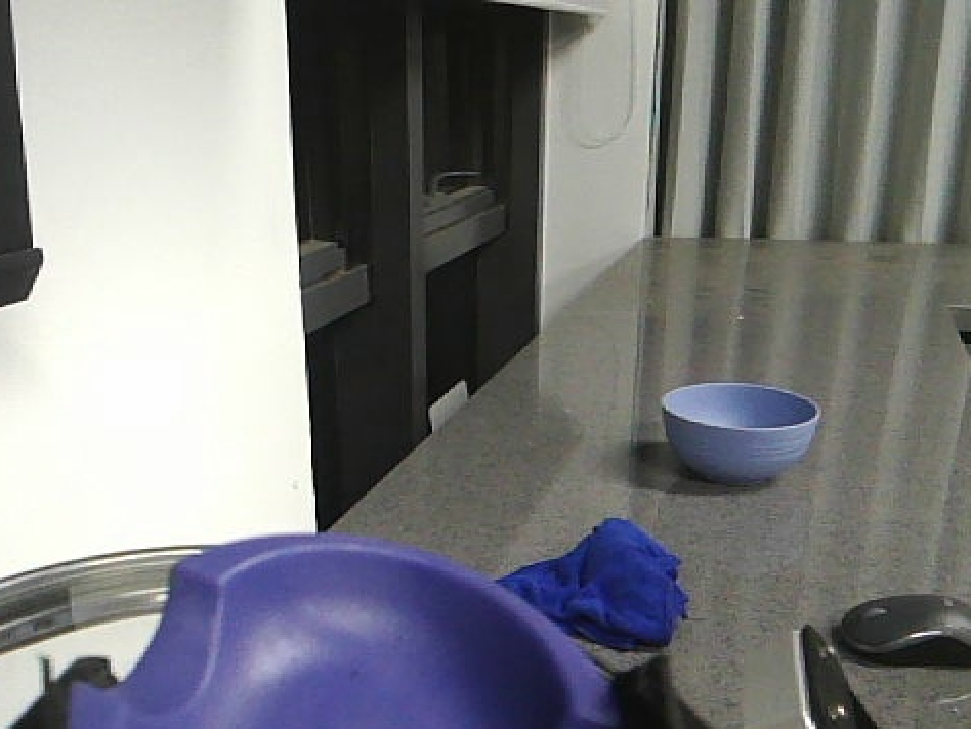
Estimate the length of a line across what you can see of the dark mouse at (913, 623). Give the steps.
True span: about 5.1 cm
Edge pixels: (913, 594), (913, 666)
Apparent span = 666 - 594 = 72 px
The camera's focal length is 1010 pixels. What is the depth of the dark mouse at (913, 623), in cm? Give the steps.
Depth = focal length * true span / apparent span = 1010 * 5.1 / 72 = 71.5 cm
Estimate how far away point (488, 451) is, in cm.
111.8
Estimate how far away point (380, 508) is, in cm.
97.8
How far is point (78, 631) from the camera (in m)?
0.27
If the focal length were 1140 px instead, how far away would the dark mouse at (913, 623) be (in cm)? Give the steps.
Depth = focal length * true span / apparent span = 1140 * 5.1 / 72 = 80.8 cm
